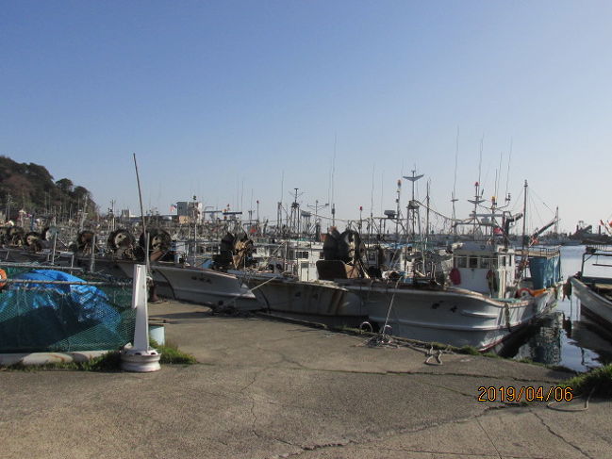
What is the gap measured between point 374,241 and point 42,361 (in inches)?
926

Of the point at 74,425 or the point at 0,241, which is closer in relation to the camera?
the point at 74,425

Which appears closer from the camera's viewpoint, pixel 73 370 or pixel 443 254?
pixel 73 370

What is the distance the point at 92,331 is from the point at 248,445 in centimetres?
411

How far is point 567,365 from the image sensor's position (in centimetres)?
1826

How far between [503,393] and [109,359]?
551 cm

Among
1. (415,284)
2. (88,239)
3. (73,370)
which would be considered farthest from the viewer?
(88,239)

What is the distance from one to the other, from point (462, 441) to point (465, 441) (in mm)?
30

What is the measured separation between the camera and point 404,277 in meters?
18.3

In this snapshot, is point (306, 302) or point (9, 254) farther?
point (9, 254)

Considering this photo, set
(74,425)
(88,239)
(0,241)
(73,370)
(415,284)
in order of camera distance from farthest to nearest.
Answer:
1. (0,241)
2. (88,239)
3. (415,284)
4. (73,370)
5. (74,425)

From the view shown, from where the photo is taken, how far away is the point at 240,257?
925 inches

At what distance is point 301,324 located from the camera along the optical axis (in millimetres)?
12859

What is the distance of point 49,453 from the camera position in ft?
14.7

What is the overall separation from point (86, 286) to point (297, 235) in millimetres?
25437

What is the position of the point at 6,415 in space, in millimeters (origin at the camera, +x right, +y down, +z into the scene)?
(-3114, 1930, 5370)

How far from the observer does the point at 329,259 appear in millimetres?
19062

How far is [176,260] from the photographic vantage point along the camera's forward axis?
2735 cm

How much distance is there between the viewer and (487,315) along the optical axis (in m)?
16.4

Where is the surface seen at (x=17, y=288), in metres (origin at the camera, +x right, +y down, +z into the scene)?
(-4.23, 0.87, 7.59)

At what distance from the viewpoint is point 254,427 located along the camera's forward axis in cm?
533

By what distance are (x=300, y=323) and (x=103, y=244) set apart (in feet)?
94.8

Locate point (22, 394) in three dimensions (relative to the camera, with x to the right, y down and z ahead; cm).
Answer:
(-334, 194, 609)
